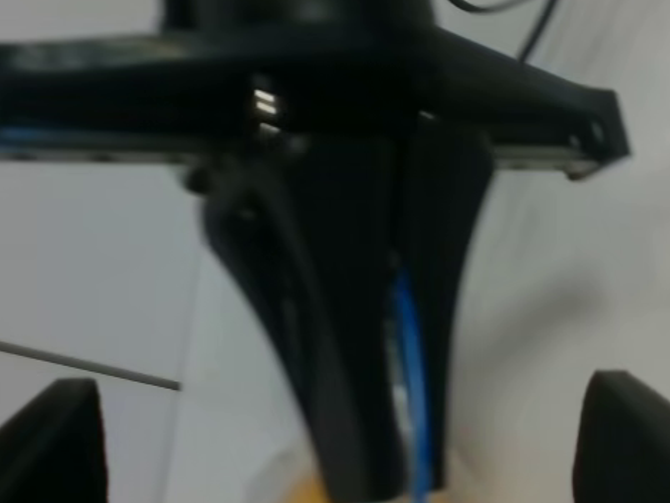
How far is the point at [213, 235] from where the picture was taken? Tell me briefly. Somewhere near 8.3 in.
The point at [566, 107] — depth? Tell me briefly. Roughly 9.1 in.
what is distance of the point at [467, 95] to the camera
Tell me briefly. Roughly 8.1 in.
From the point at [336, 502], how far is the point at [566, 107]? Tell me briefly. About 4.6 in.
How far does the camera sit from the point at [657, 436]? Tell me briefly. 4.0 in.
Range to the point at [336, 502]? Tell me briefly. Looks like 7.7 in.
